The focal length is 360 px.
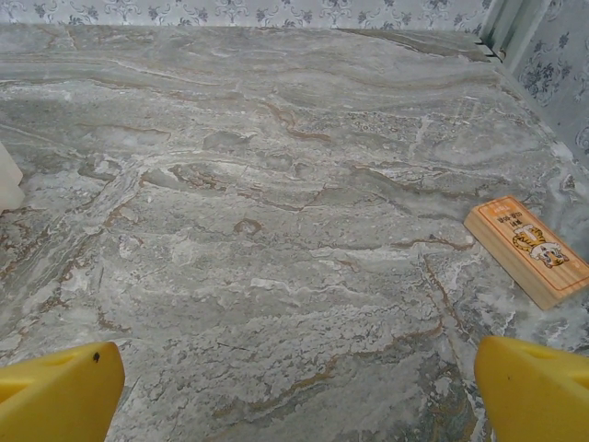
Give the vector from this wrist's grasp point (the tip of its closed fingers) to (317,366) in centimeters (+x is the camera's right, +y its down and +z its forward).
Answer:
(0.8, 2.6, 5.9)

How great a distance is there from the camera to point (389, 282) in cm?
18.1

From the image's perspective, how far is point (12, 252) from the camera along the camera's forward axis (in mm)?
181

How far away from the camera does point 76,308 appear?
16.4 cm

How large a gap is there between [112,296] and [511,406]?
0.161 meters

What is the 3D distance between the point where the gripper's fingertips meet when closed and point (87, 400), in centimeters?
5.0

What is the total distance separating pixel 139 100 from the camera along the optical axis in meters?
0.272

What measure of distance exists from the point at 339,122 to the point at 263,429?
8.16 inches

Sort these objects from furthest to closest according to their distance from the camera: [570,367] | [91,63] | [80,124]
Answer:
[91,63]
[80,124]
[570,367]

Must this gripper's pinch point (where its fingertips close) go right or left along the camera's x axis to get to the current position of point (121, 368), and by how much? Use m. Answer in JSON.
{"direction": "left", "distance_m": 0.047}

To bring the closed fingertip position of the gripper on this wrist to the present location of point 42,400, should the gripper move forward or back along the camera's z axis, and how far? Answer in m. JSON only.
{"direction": "back", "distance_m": 0.027}

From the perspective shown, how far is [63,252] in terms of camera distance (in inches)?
7.18

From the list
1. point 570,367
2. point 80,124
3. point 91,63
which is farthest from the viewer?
point 91,63

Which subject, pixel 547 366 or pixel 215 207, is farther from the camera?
pixel 215 207

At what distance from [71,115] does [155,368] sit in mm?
203

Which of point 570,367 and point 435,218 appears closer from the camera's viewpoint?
point 570,367

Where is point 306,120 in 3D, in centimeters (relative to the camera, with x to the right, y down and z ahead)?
(0.8, -7.5, 26.8)

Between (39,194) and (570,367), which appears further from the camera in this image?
(39,194)

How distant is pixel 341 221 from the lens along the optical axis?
0.675 ft

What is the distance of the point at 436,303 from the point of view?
175 mm

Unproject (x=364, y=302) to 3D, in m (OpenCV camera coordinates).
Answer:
(0.033, 0.039, 0.173)

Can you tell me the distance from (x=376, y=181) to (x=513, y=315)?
0.105 metres

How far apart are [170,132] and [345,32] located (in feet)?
0.748

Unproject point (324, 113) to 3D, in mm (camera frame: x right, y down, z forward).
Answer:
(22, -82, 274)

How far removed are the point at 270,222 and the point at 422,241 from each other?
86mm

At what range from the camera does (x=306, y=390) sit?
0.480 ft

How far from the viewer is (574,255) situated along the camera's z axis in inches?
7.11
